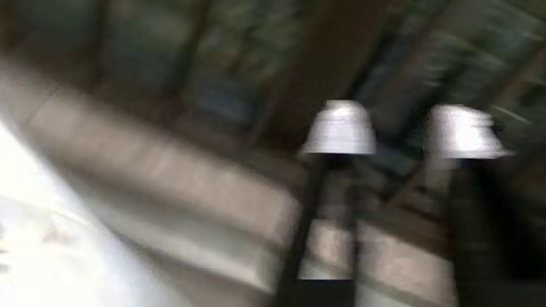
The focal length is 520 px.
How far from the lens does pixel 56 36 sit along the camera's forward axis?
0.841 metres

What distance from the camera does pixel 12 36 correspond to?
2.810 ft

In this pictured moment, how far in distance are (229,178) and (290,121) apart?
127 millimetres

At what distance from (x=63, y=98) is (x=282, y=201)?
1.173ft

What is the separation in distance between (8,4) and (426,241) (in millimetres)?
727

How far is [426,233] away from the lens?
83.6cm

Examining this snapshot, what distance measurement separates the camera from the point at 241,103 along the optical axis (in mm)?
825

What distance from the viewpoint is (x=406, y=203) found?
81.8 cm

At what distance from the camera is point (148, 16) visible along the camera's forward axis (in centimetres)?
76.4

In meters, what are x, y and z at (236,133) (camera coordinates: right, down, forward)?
(-0.053, -0.031, 0.827)

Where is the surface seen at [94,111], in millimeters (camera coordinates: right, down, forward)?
(-261, -63, 831)

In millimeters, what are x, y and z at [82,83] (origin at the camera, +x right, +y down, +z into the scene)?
(-279, -106, 834)

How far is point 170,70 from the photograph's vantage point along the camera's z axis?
826 millimetres

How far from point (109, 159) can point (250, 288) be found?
0.361 m

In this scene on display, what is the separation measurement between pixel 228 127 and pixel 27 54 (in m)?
0.317

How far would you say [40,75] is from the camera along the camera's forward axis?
83.5cm

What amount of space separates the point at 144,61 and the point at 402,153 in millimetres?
417

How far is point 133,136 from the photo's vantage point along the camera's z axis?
2.706 ft
